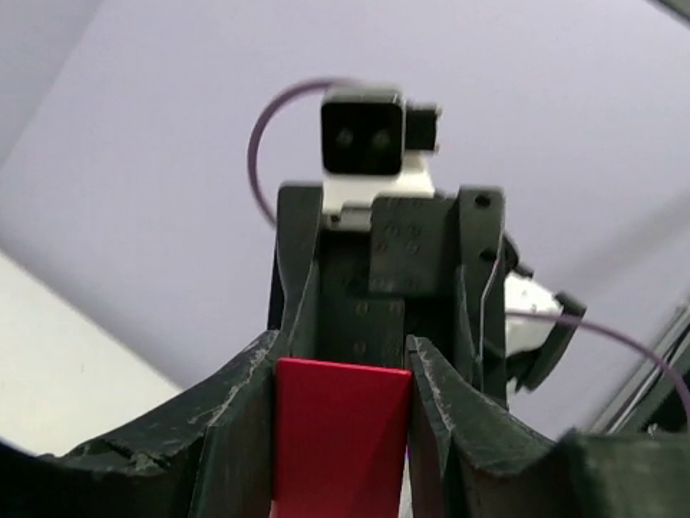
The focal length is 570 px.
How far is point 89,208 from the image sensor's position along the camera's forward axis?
0.93 metres

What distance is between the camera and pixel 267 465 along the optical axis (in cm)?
11.9

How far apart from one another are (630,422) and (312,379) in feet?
2.64

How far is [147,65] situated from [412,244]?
0.79 metres

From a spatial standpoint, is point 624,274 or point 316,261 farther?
point 624,274

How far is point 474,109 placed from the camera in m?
0.82

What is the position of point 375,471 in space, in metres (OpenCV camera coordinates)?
(0.007, 0.046, 0.120)

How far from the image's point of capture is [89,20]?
916mm

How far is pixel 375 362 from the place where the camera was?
0.805 feet

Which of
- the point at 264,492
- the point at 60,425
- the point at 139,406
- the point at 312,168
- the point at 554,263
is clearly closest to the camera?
the point at 264,492

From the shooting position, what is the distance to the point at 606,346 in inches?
31.57

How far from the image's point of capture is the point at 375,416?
0.12 meters

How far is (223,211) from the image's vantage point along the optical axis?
0.89 m

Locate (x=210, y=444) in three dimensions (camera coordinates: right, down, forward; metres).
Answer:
(-0.019, 0.026, 0.078)

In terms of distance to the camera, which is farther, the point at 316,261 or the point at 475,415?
the point at 316,261

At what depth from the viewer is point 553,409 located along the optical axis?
0.81m

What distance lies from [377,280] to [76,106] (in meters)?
0.84

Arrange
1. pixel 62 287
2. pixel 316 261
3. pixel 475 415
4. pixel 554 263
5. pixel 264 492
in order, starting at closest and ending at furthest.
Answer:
1. pixel 475 415
2. pixel 264 492
3. pixel 316 261
4. pixel 554 263
5. pixel 62 287

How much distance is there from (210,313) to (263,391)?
809 mm

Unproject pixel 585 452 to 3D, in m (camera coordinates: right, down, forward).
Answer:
(0.015, 0.012, 0.033)

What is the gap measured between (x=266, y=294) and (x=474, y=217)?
2.176ft

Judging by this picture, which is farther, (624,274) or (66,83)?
(66,83)

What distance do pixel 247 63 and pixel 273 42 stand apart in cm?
5.1
